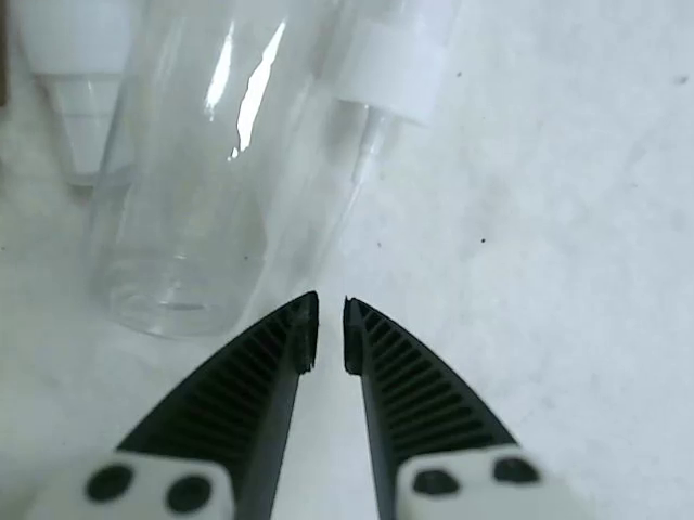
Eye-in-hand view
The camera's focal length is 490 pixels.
Query: So how far is the worktop at (563, 217) from the surface at (561, 48), in mm? Digits only.
Result: 48
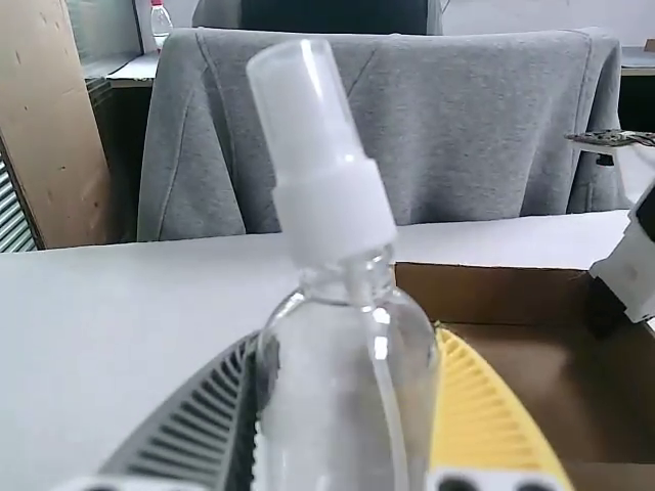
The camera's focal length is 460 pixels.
Query: So how far is the surface at (53, 108) from the surface at (351, 275), in mm? Digits only.
Result: 1133
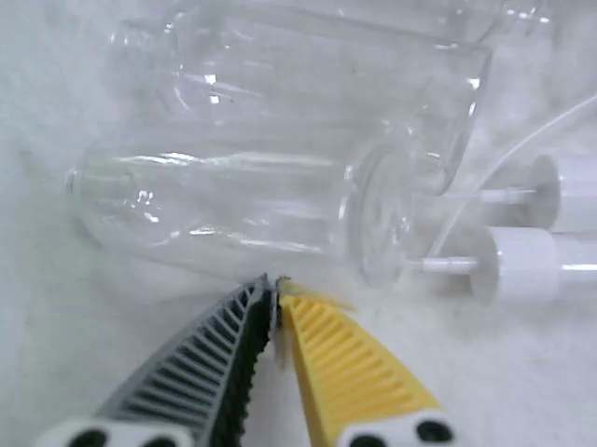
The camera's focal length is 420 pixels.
Query: So how far is the bench at (56, 308) from the surface at (105, 391), in mm? Digits only.
Result: 37
